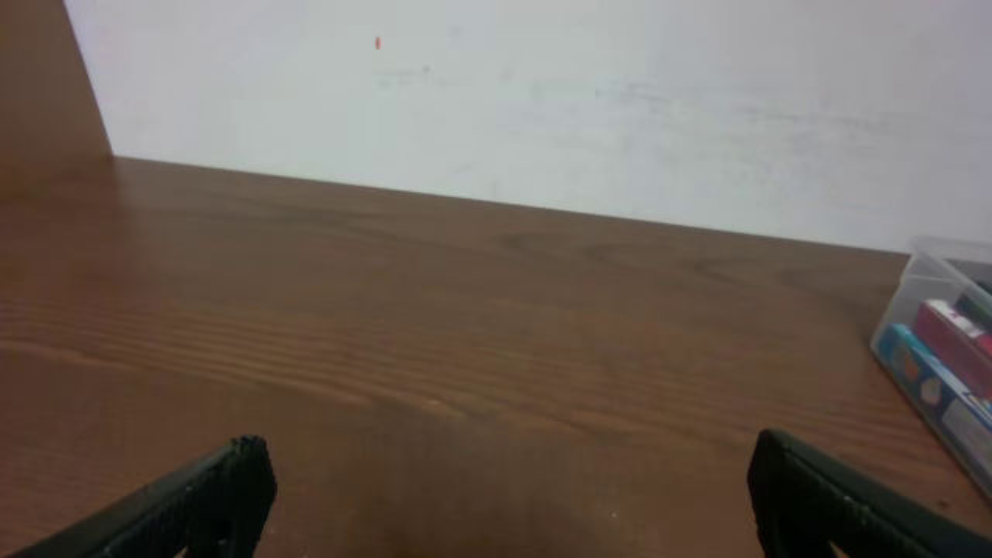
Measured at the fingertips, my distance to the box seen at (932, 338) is 422mm.
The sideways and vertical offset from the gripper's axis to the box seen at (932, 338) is 321mm to the right and 129mm down.
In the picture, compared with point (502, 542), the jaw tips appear higher.
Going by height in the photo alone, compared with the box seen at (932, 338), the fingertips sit lower.
